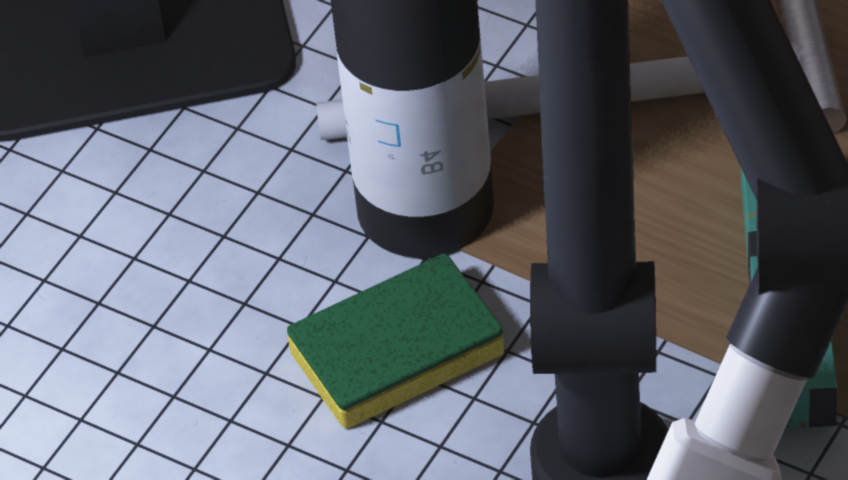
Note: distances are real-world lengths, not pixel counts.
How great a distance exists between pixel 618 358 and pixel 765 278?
0.238 meters

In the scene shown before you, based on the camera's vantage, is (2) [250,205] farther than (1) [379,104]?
Yes

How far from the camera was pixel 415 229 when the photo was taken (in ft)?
7.666

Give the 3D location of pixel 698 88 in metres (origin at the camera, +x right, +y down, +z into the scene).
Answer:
(0.178, -0.098, 2.417)

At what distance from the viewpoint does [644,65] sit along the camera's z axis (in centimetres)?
241.7

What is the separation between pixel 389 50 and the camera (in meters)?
2.214

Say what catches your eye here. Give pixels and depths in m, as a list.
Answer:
- sponge (395, 340): 2.285 m

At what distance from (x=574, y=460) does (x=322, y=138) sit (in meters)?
0.335

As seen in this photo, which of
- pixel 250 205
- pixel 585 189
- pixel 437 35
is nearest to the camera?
pixel 585 189

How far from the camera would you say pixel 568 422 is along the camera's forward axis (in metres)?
2.167

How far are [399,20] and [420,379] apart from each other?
230mm

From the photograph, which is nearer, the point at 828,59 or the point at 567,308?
the point at 567,308

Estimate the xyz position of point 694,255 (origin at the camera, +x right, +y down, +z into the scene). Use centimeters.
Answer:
(17.0, 1.0, 234.3)

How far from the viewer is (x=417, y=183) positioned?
2.303 metres

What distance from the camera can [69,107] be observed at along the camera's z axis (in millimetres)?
2452

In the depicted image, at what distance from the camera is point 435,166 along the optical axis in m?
2.294

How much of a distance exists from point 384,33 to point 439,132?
95 mm

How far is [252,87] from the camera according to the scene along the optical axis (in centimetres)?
245.5
